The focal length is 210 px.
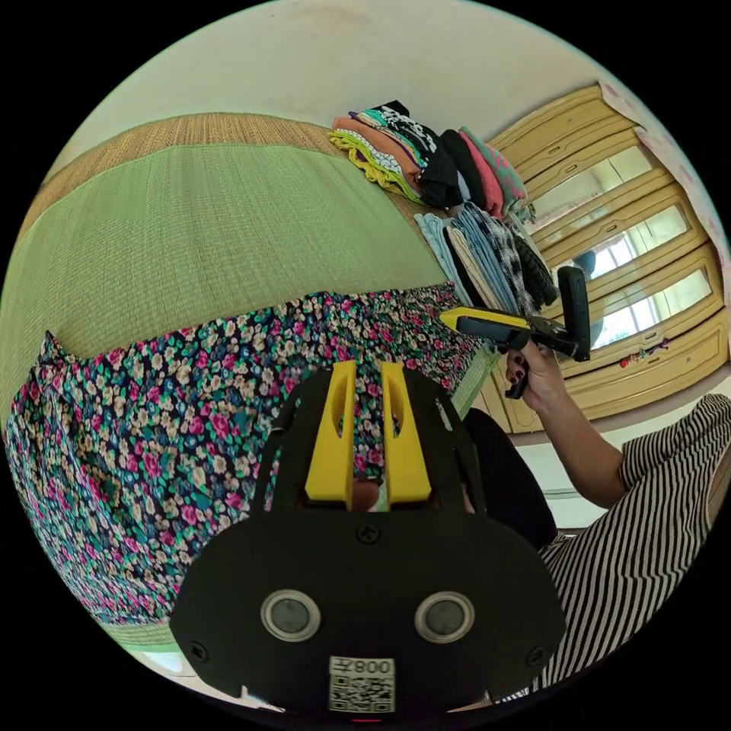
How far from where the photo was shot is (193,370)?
0.627 feet

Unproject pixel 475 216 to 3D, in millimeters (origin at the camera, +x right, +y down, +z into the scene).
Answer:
(310, -460, 484)

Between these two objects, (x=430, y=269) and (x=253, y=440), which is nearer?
(x=253, y=440)

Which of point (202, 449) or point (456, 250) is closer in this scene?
point (202, 449)

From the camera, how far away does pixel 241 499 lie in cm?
18.4

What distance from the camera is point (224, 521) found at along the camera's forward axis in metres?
0.165

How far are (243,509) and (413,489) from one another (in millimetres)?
223

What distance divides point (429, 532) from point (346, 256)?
0.439 m

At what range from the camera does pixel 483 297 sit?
1.826 ft

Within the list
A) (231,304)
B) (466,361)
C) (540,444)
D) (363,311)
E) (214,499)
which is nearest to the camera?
(214,499)

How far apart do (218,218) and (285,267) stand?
16.5 cm

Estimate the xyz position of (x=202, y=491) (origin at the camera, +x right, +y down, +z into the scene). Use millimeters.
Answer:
(-178, 126, 164)

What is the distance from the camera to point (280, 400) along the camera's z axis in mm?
243

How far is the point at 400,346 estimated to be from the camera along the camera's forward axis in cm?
37.6

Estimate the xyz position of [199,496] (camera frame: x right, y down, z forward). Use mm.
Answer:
(-182, 131, 159)

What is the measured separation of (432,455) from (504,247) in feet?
2.422

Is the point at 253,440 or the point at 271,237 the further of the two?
the point at 271,237

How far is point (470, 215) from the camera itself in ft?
1.589

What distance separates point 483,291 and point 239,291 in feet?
1.987

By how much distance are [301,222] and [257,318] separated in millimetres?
247

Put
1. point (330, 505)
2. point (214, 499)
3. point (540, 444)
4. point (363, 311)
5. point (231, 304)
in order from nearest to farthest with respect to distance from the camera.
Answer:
point (330, 505) → point (214, 499) → point (231, 304) → point (363, 311) → point (540, 444)

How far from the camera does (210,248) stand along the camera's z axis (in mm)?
239

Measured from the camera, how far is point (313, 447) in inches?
2.98
